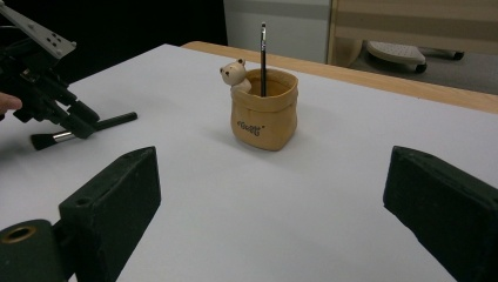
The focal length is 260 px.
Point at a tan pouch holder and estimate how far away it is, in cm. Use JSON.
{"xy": [262, 112], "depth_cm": 27.9}
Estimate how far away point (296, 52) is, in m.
1.585
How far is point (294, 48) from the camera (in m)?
1.581
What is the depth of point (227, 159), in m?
0.312
